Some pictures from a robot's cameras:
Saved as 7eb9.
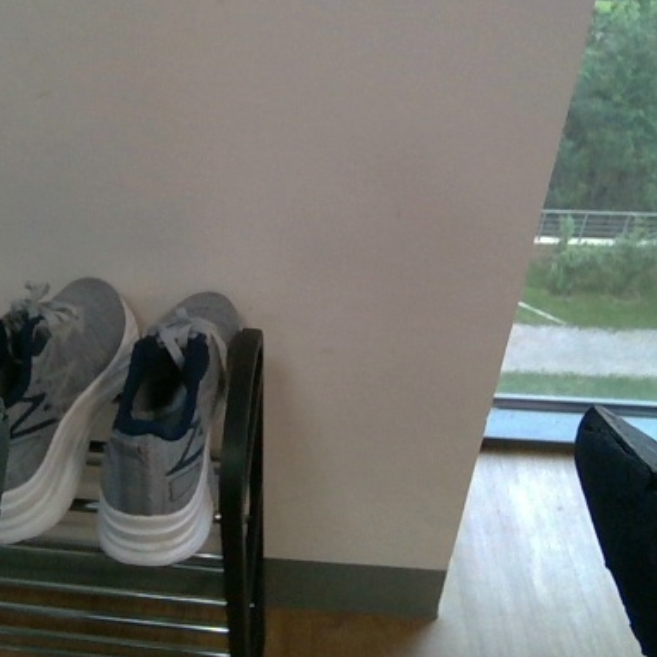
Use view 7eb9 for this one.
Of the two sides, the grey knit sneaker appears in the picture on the left.
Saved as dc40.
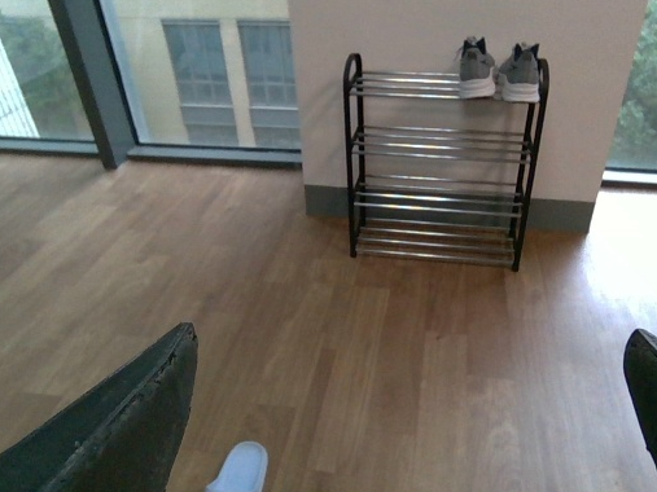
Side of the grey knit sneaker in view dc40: right.
